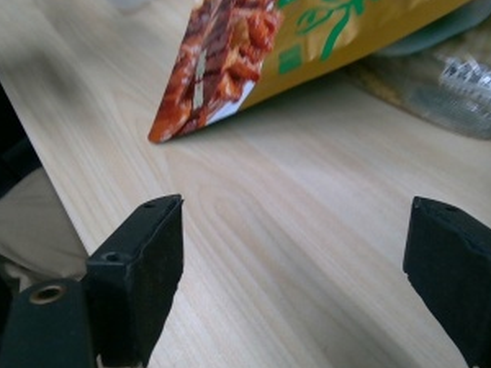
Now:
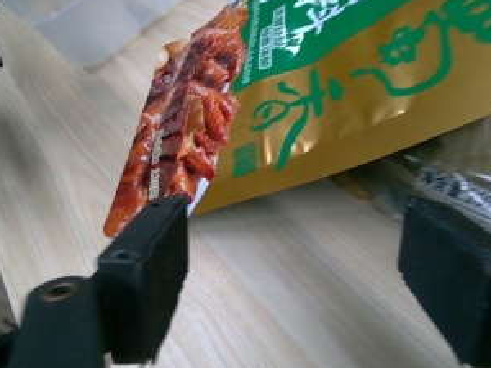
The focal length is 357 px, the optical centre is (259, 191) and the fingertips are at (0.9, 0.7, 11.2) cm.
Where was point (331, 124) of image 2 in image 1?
[371, 18]
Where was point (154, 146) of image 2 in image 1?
[197, 66]
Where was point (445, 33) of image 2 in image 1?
out of view
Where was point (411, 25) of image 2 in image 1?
out of view
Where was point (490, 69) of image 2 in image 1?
out of view
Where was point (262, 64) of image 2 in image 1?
out of view
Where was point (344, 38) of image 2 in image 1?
out of view
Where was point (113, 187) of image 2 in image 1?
[155, 105]
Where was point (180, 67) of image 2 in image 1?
[221, 1]
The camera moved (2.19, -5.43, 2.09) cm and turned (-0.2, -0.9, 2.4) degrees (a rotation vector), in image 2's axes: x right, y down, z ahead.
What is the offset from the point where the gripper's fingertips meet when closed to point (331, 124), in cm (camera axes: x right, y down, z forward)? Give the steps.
Match in image 1: (371, 18)
Lens distortion: small
Corrected for the turn = (371, 18) rotated by (0.2, 0.9, -2.4) degrees = (370, 11)
Shift in y = 11 - 124 = -113 px
Pixels from centre = 11 - 191 = -180 px
Depth = (focal length * move down - pixels from centre * move ahead) / shift = (357 * (-5.43) - (-180) * 2.09) / (-113) = (-1938.51 - (-376.2)) / (-113) = -1562.31 / (-113) = 13.8 cm
Right of the camera = (x - centre x) * depth / focal length = (331 - 259) * 13.8 / 357 = 2.8 cm
Down from the camera = (y - centre y) * depth / focal length = (124 - 191) * 13.8 / 357 = -2.6 cm
Offset = (right, down, depth) - fingertips = (2.8, -2.6, 13.8) - (0.9, 0.7, 11.2) = (1.9, -3.3, 2.6) cm
Between the fingers? no
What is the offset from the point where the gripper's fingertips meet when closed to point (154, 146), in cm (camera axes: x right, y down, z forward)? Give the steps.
Match in image 1: (197, 66)
Lens distortion: small
Corrected for the turn = (197, 66) rotated by (0.2, 0.9, -2.4) degrees = (197, 68)
Shift in y = 68 - 146 = -78 px
Pixels from centre = 68 - 191 = -123 px
Depth = (focal length * move down - pixels from centre * move ahead) / shift = (357 * (-5.43) - (-123) * 2.09) / (-78) = (-1938.51 - (-257.07)) / (-78) = -1681.44 / (-78) = 21.6 cm
Right of the camera = (x - centre x) * depth / focal length = (154 - 259) * 21.6 / 357 = -6.4 cm
Down from the camera = (y - centre y) * depth / focal length = (146 - 191) * 21.6 / 357 = -2.7 cm
Offset = (right, down, depth) - fingertips = (-6.4, -2.7, 21.6) - (0.9, 0.7, 11.2) = (-7.3, -3.4, 10.4) cm
Between the fingers? no
